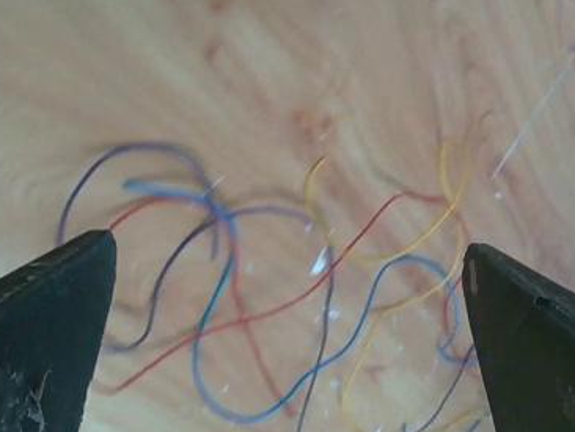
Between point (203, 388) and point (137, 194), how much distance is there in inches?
5.00

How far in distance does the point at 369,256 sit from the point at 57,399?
0.278 m

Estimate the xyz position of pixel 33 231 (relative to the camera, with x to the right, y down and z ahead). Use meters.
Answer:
(-0.103, 0.006, 0.248)

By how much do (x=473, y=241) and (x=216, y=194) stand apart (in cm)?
22.4

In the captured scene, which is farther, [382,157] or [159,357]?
[382,157]

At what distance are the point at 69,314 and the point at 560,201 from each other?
452 mm

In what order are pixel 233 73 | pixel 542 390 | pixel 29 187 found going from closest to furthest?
pixel 542 390, pixel 29 187, pixel 233 73

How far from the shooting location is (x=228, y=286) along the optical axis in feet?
1.055

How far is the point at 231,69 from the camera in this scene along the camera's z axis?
0.887 ft

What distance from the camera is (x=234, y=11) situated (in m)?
0.260

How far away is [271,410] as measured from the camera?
0.381 meters

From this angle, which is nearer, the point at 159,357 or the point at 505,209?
the point at 159,357

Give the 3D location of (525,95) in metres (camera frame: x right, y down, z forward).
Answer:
(0.160, -0.081, 0.406)

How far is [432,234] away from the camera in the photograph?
1.337 ft

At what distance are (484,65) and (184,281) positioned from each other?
0.728 feet

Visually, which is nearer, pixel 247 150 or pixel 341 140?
pixel 247 150

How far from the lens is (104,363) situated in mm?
295

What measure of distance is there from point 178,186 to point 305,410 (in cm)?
19.0

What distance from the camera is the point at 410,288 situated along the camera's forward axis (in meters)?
0.417

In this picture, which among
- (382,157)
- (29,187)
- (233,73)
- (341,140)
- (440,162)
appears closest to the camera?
(29,187)

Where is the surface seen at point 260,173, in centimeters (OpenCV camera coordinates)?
(-1.4, -2.1, 30.4)

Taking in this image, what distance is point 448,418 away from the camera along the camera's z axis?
0.522m

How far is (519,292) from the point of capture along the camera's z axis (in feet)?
0.374
